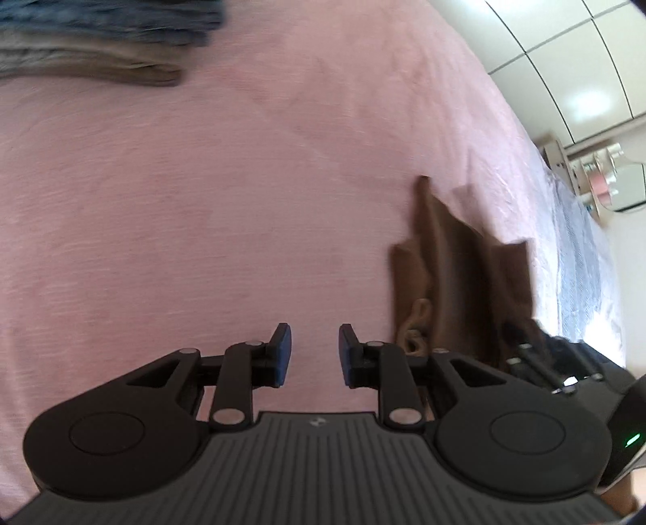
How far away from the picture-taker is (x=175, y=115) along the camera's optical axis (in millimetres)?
178

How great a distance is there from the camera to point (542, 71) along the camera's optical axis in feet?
3.903

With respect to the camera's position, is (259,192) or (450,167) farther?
(450,167)

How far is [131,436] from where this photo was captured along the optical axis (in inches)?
1.87

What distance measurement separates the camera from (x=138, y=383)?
71mm

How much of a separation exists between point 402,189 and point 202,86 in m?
0.217

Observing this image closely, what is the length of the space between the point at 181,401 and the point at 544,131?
2.442 metres

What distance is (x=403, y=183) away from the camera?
0.305 metres

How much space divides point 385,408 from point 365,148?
0.876 ft

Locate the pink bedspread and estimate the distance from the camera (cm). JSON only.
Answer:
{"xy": [202, 202], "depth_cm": 17.5}

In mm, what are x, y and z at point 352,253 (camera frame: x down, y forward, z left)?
(-5, 236, -29)

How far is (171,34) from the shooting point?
0.529 ft

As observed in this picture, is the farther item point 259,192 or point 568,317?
point 568,317

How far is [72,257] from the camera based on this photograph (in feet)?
0.383

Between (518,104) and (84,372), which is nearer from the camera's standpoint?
(84,372)

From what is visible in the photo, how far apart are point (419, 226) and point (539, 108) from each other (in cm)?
206.8

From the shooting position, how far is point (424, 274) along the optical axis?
0.262m

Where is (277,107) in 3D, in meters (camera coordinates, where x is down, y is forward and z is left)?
(-0.132, 0.235, 0.033)
